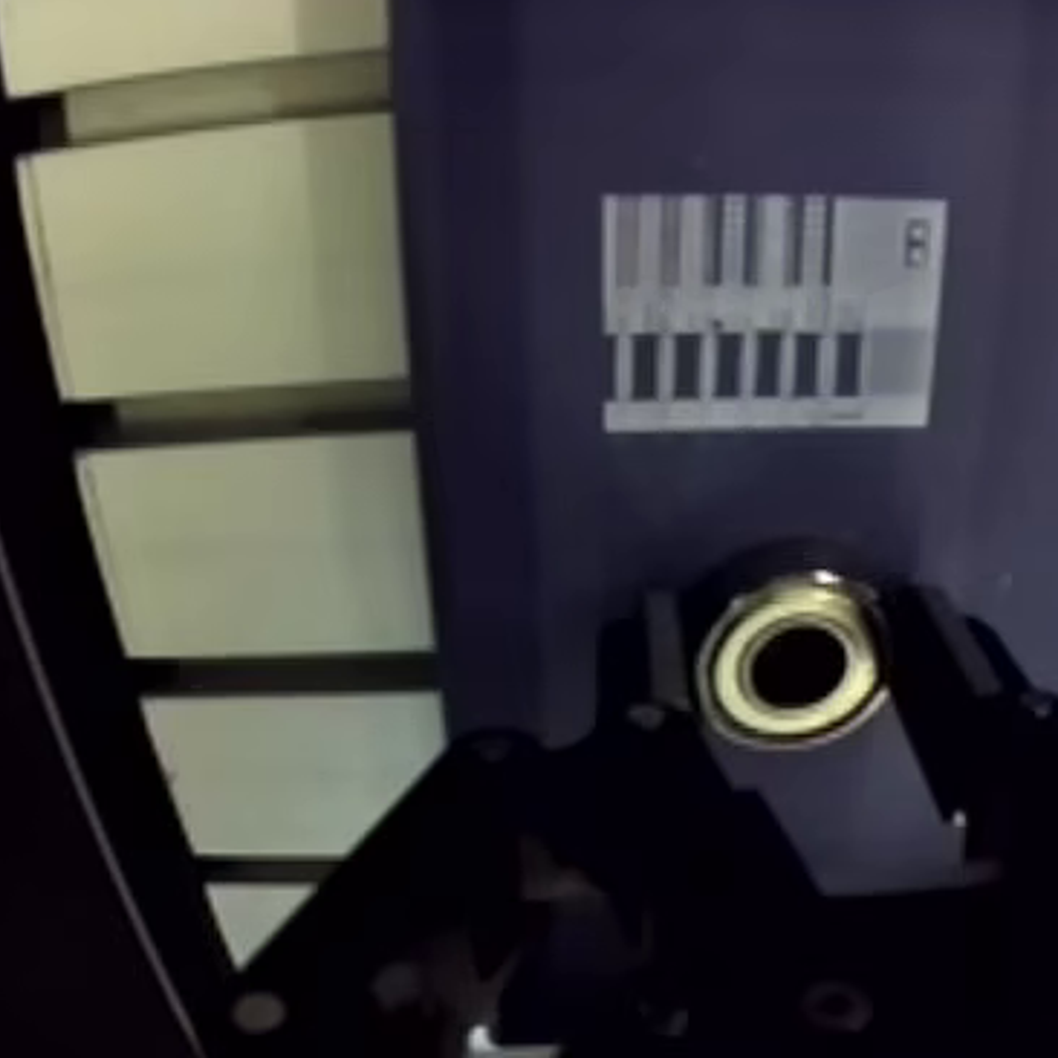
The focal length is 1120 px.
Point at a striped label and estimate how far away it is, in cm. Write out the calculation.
Position in the image: (770, 316)
Edges: (602, 313), (938, 313)
Apparent size = 938 − 602 = 336 px
Real size ≈ 5.0 cm
Depth = focal length × real size ÷ apparent size = 1120 × 5.0 ÷ 336 = 16.7 cm
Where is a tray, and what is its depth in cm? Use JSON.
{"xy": [521, 322], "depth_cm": 15.5}
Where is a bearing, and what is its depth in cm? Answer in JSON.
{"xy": [799, 660], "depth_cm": 17.9}
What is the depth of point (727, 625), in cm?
17.3
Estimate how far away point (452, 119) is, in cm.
13.8
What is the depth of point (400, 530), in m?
0.179
